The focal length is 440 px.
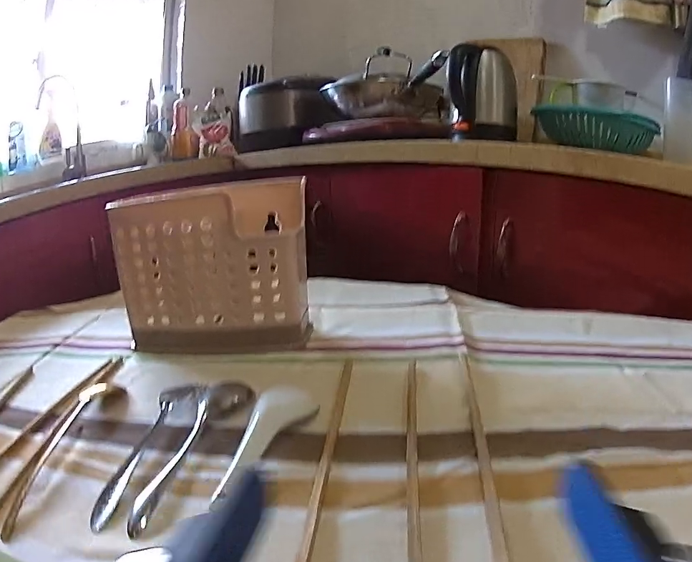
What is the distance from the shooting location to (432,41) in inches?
49.97

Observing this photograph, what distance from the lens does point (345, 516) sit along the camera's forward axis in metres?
0.196

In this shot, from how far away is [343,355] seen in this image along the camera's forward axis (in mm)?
369

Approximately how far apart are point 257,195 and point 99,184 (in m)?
0.674

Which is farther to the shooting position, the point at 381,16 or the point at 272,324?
the point at 381,16

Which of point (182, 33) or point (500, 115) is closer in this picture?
point (500, 115)

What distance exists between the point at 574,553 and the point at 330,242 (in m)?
0.832

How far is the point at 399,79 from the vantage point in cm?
99.6

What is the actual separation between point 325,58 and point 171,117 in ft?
2.049

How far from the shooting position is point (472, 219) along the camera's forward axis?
69.9cm

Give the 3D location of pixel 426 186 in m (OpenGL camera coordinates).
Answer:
(0.136, 0.167, -0.748)

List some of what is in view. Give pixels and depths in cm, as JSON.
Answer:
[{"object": "kettle", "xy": [484, 89], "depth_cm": 80.4}, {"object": "basket", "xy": [209, 275], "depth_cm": 36.9}, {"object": "white spoon", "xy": [270, 432], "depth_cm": 25.0}]

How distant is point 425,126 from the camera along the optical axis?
3.429ft

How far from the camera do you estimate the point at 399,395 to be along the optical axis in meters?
0.304

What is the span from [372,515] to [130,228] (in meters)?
0.317

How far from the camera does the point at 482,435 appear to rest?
0.819 feet

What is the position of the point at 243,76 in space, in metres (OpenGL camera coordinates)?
(-0.378, 0.730, -1.410)

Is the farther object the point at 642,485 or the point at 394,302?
the point at 394,302
